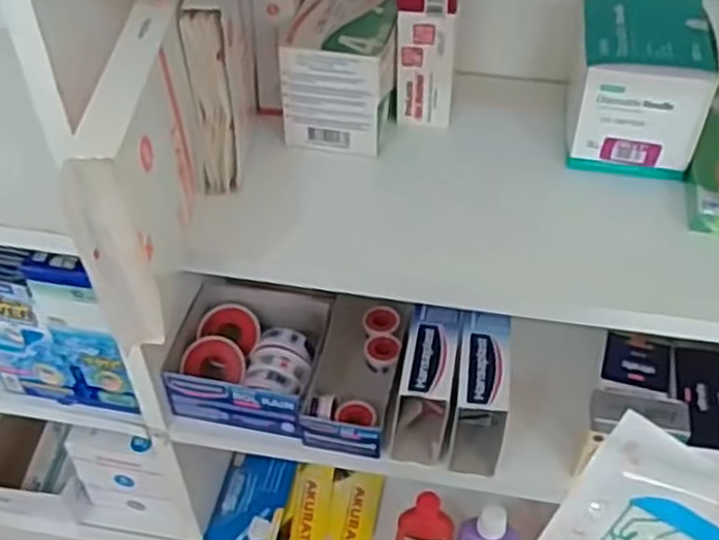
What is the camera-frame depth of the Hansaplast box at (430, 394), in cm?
67.7
